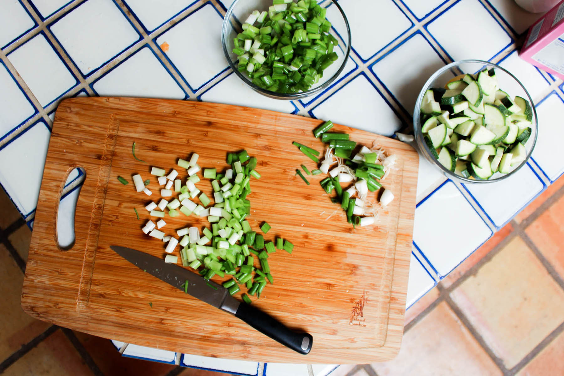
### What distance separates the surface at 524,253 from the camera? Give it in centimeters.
66.1 cm.

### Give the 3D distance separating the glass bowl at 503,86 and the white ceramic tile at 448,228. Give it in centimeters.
20.8 cm.

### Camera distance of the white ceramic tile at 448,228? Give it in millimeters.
552 mm.

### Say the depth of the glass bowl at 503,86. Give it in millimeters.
541 mm.

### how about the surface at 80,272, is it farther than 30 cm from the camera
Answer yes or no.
Yes.

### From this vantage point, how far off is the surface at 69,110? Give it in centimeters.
53.9 cm.

